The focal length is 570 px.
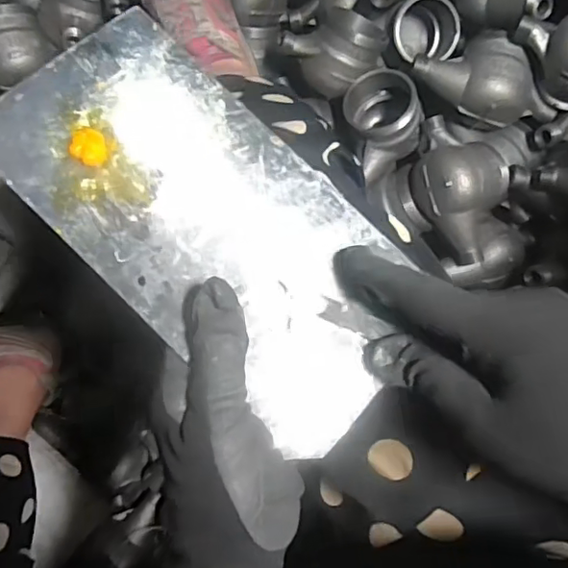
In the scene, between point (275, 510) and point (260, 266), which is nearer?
point (275, 510)

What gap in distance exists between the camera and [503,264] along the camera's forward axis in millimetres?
636

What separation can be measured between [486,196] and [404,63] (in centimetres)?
18.3

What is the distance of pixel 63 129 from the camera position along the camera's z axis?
0.927ft

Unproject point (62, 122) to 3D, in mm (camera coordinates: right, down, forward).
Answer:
(-112, -82, 283)

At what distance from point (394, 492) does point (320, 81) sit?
1.516ft

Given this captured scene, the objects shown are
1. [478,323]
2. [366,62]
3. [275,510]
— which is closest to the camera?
[478,323]

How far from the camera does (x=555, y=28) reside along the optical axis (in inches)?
22.05

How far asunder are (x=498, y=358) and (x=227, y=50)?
48.5cm

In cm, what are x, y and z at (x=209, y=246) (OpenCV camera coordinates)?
(-3.7, -1.9, 28.2)

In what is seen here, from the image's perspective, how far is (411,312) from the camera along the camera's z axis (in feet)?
0.818

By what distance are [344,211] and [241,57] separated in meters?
0.382

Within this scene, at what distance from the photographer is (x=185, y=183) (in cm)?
29.0

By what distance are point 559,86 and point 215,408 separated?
525mm

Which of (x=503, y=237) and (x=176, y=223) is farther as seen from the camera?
(x=503, y=237)

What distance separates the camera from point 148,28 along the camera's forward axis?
309mm

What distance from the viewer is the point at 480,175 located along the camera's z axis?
58.4cm

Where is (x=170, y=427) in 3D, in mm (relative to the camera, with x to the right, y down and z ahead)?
(-50, 62, 248)

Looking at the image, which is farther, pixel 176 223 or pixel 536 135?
pixel 536 135

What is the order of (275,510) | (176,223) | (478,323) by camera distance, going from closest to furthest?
(478,323)
(275,510)
(176,223)

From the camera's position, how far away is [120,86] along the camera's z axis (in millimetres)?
295

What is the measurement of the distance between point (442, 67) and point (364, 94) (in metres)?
0.086

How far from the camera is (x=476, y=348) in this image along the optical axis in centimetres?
23.1
